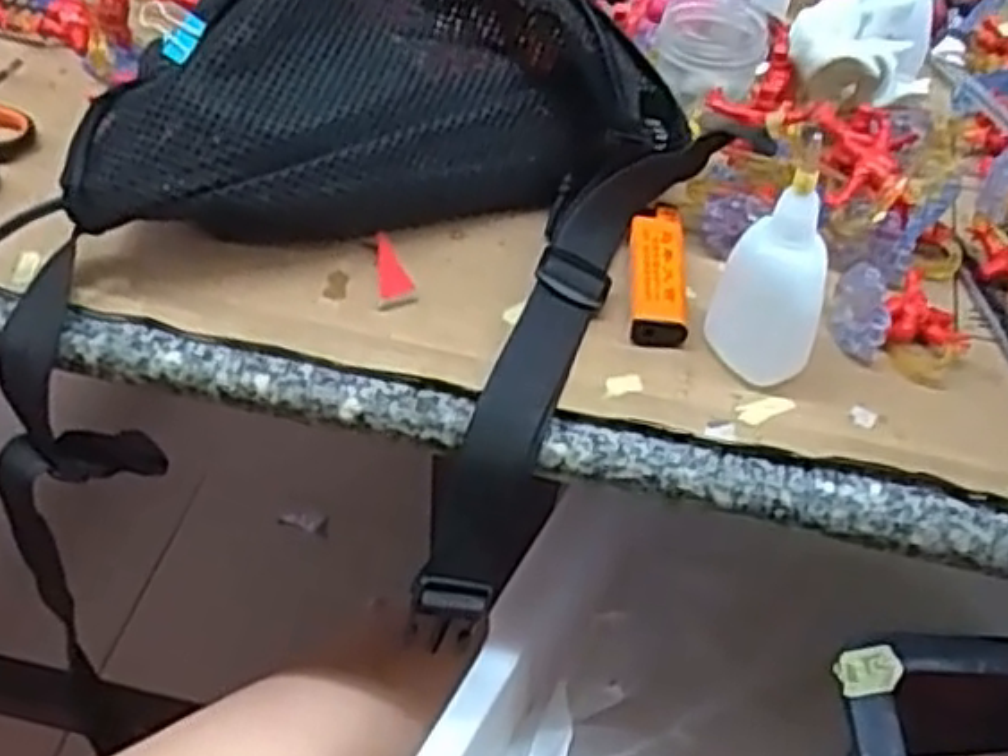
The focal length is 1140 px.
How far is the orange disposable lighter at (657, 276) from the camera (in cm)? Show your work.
Edges: (657, 207), (660, 347)
Physical size ≈ 5.9 cm
Size in the image = √((660 - 657)² + (347 - 207)²) = 140 px
Depth = focal length × physical size / size in the image = 1140 × 5.9 / 140 = 48.0 cm
